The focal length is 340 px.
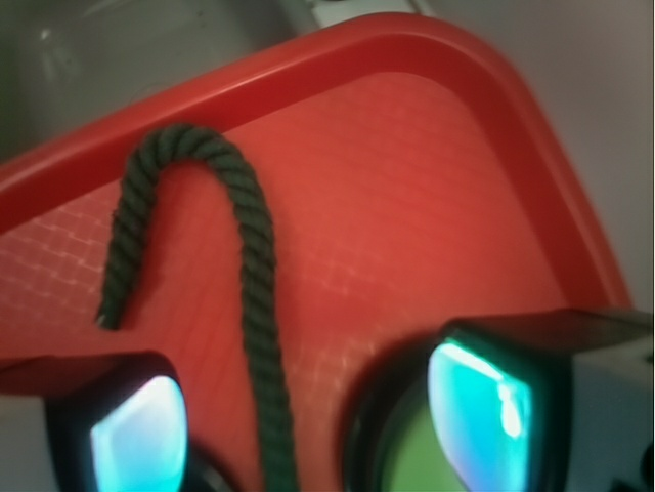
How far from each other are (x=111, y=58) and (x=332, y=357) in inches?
8.22

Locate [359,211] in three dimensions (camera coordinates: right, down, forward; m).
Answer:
(0.019, -0.015, 0.132)

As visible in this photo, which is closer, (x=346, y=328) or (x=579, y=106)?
(x=346, y=328)

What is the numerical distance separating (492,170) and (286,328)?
107mm

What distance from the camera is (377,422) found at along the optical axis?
0.106 m

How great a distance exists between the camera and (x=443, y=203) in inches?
5.32

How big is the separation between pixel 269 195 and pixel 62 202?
0.257ft

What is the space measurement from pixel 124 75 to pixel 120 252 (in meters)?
0.134

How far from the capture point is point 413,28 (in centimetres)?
13.1

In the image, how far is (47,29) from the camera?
0.189m

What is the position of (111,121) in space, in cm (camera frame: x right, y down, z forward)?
(-7.1, -4.6, 11.6)

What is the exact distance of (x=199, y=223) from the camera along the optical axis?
0.126 metres

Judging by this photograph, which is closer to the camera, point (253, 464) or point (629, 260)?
point (253, 464)

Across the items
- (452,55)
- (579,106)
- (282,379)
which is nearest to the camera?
(282,379)

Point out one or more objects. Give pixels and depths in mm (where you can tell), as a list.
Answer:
- button [410, 466]: 92 mm
- rope [251, 226]

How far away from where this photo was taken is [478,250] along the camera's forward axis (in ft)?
0.439

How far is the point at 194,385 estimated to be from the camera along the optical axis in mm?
118

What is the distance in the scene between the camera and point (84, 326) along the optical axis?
0.386 ft
